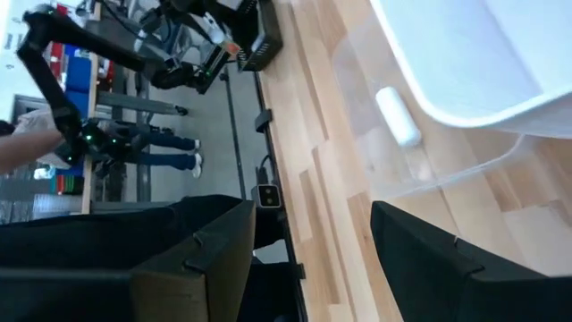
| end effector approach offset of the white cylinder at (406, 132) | 0.224 metres |
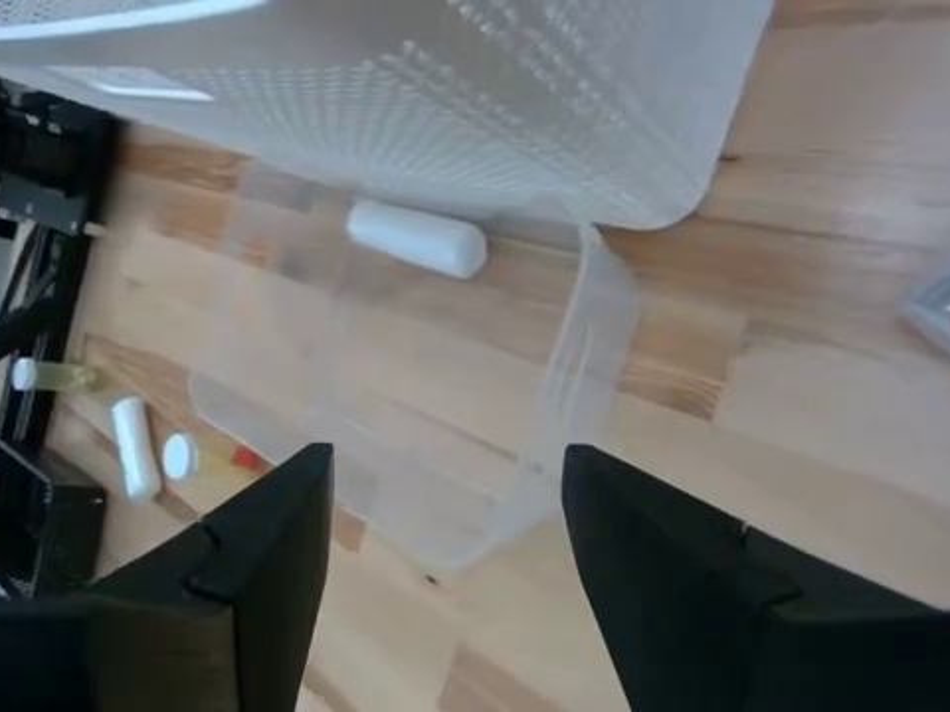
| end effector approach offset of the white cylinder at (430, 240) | 0.215 metres |
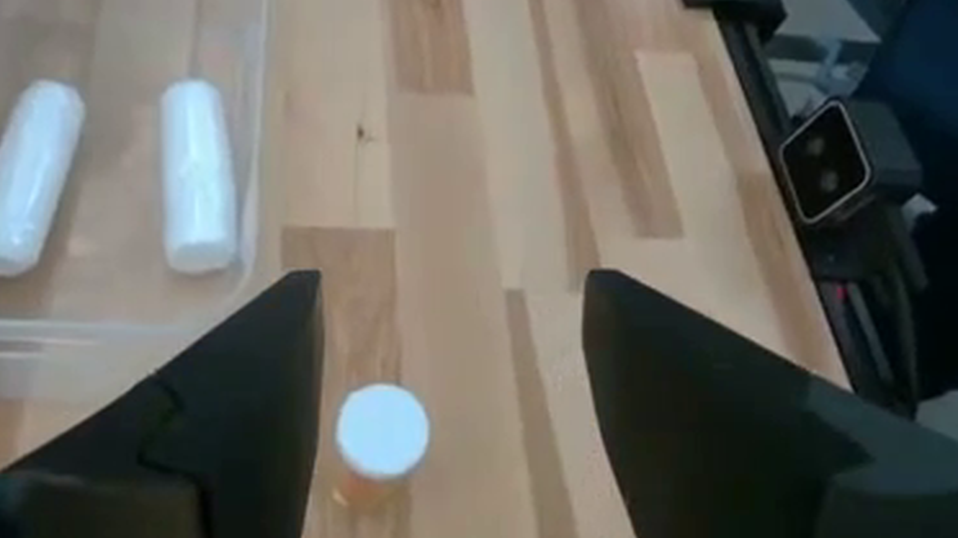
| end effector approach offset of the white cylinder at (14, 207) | 0.181 metres |
